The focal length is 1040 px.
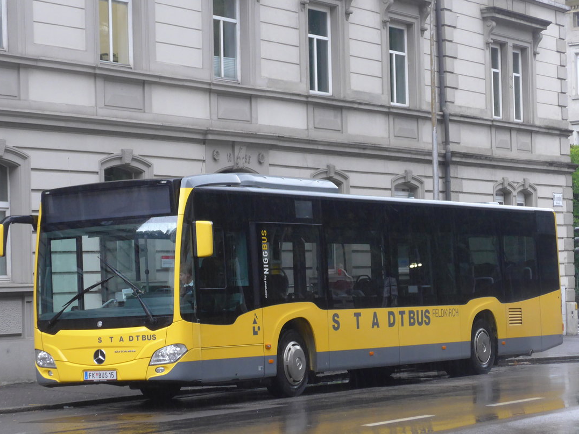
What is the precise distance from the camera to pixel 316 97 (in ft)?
73.8

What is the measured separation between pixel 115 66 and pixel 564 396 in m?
10.1

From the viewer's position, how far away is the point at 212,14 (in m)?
20.8

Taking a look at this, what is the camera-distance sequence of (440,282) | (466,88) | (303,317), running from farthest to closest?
(466,88) → (440,282) → (303,317)

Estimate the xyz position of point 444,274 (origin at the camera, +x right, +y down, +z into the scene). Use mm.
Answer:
(2546, 935, 17065)

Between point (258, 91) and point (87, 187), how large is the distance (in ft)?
28.5

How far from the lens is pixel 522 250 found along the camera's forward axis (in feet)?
62.1

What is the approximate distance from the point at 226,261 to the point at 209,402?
7.17 feet

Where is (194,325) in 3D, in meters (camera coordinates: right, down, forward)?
(-1.14, 1.29, 12.47)

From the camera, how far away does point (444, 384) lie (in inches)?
621

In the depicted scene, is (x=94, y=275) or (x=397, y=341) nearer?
(x=94, y=275)

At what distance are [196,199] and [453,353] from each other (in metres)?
6.42

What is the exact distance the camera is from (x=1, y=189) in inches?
678

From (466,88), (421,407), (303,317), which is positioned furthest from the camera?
(466,88)

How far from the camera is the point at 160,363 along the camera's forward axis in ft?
40.4

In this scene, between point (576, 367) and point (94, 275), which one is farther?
point (576, 367)

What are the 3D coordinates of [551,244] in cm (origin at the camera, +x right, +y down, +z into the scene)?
(496, 53, 1969)

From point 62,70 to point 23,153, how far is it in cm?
170

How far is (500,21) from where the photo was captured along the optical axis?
2819 cm

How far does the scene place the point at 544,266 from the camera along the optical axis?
1945 cm

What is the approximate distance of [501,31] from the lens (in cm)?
2844

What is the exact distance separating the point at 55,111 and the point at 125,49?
7.41 ft

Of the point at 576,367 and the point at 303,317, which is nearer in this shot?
the point at 303,317
